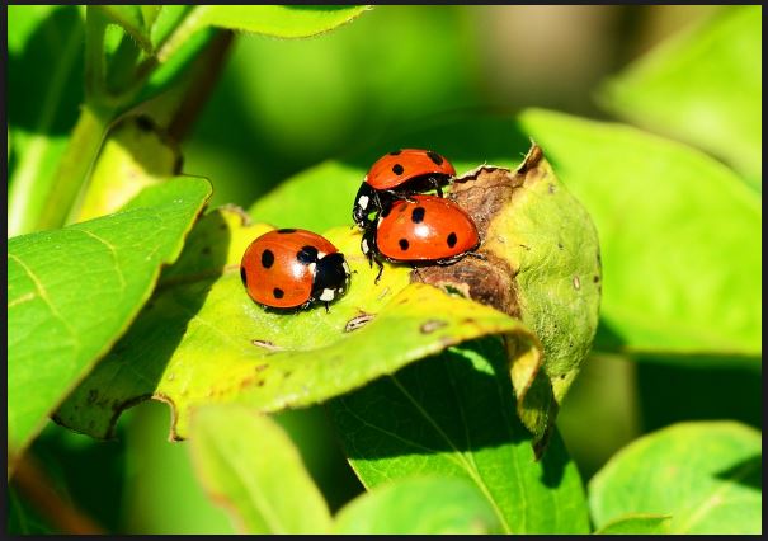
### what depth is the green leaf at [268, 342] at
Approx. 9 cm.

